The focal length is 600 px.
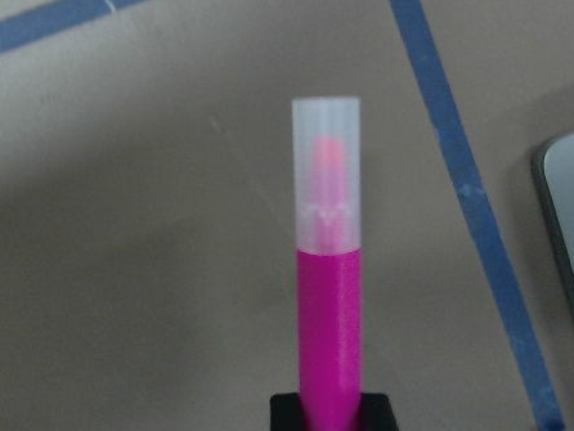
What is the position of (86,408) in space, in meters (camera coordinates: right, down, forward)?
(-0.071, 0.068, 0.210)

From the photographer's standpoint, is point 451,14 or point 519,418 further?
point 519,418

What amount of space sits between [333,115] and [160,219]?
83 millimetres

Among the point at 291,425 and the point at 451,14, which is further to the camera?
the point at 451,14

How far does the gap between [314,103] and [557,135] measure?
0.104 metres

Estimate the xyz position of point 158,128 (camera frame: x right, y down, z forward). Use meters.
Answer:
(-0.043, -0.029, 0.200)

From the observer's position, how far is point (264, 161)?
20.4 centimetres

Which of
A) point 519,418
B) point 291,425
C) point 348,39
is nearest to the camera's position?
point 291,425

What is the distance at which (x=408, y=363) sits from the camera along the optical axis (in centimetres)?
21.7

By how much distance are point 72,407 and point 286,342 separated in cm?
7.8

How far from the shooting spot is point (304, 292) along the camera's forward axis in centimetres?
14.6

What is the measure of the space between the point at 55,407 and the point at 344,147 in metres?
0.141

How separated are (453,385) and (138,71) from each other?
15.7 centimetres

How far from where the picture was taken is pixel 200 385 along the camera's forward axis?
21.2 cm

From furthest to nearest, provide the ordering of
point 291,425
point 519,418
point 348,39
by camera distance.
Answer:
point 519,418 → point 348,39 → point 291,425

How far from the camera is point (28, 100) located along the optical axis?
0.196 meters

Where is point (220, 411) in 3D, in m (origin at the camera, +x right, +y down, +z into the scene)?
(-0.024, 0.070, 0.214)

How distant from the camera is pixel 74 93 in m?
0.196

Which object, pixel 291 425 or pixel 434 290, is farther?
pixel 434 290

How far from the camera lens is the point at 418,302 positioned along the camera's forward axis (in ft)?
0.702

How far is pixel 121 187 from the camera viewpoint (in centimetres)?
20.1

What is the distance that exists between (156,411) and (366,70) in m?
0.140

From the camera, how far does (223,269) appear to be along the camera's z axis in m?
0.207
